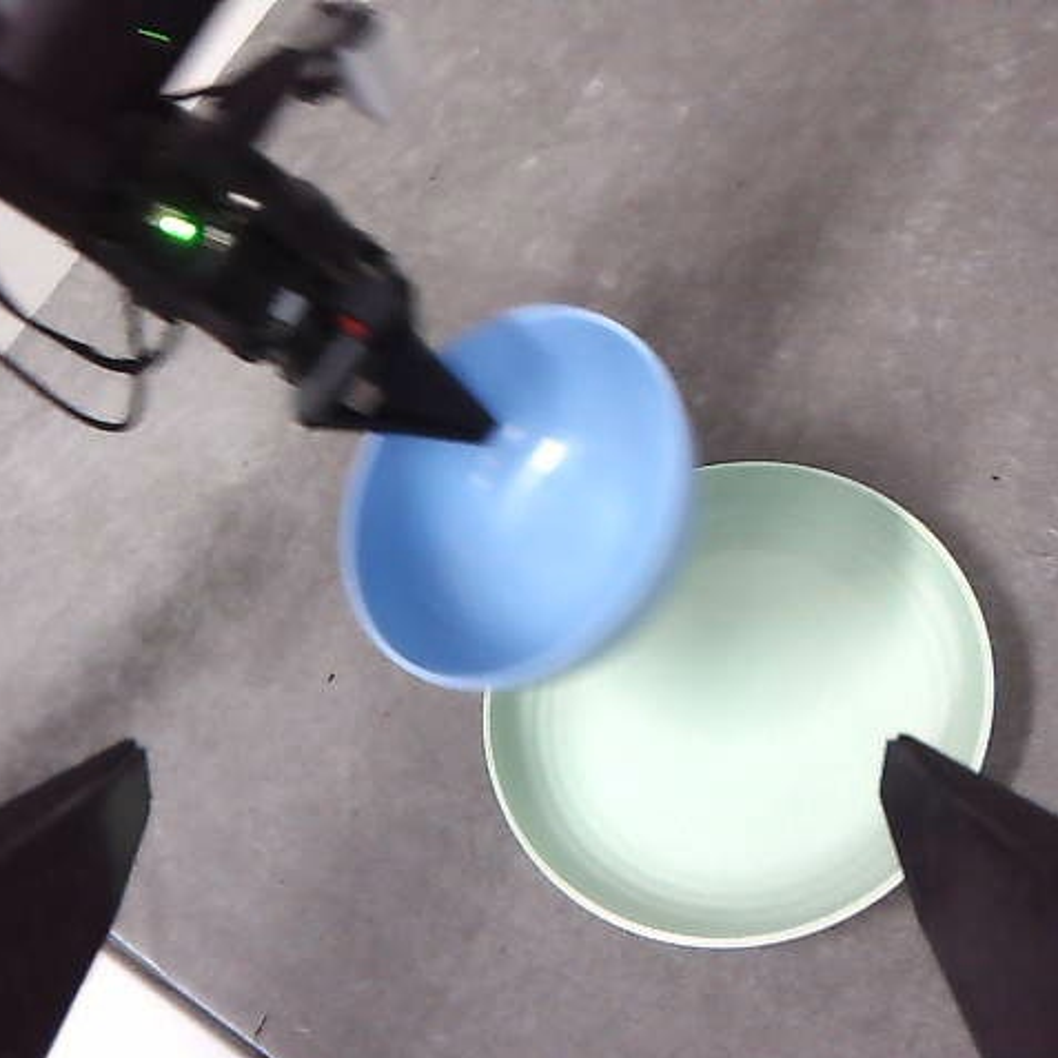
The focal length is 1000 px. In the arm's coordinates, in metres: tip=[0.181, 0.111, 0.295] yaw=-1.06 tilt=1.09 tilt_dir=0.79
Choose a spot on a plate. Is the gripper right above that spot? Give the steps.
Plate: pixel (761, 730)
Going straight down, the gripper lands: below the image
Error right in the image ≈ -0.024 m
Error up in the image ≈ 0.126 m
Image right, in the arm's axes = (cos(yaw), sin(yaw)) = (cos(-1.06), sin(-1.06)) = (0.489, -0.872)
Image up, in the arm's axes = (-sin(yaw), cos(yaw)) = (0.872, 0.489)
Move = error right * image right + error up * image up = -0.024 * (0.489, -0.872) + 0.126 * (0.872, 0.489) = (0.098, 0.083) m
New position = tip + move = (0.181, 0.111) + (0.098, 0.083) = (0.279, 0.194) m
Distance to move = sqrt(0.098^2 + 0.083^2) = 0.128 m
Lined up (within 0.02 m)? 0.128 >= 0.02, so no
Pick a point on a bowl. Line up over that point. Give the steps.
Bowl: pixel (517, 502)
Going straight down, the gripper lands: below the image
Error right in the image ≈ -0.090 m
Error up in the image ≈ 0.203 m
Image right, in the arm's axes = (cos(yaw), sin(yaw)) = (cos(-1.06), sin(-1.06)) = (0.489, -0.872)
Image up, in the arm's axes = (-sin(yaw), cos(yaw)) = (0.872, 0.489)
Move = error right * image right + error up * image up = -0.090 * (0.489, -0.872) + 0.203 * (0.872, 0.489) = (0.133, 0.178) m
New position = tip + move = (0.181, 0.111) + (0.133, 0.178) = (0.314, 0.289) m
Distance to move = sqrt(0.133^2 + 0.178^2) = 0.222 m
Lined up already (within 0.02 m)? 0.222 >= 0.02, so no
